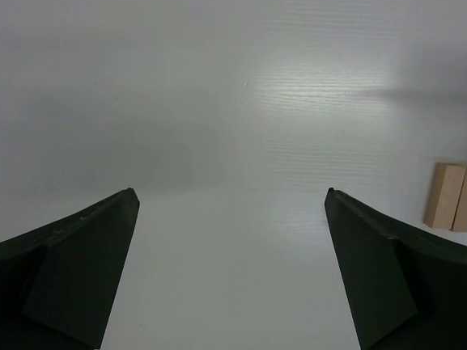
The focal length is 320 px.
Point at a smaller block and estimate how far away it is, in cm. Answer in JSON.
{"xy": [447, 184], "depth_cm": 34.6}
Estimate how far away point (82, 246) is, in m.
0.098
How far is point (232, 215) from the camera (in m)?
0.341
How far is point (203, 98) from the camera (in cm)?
30.9
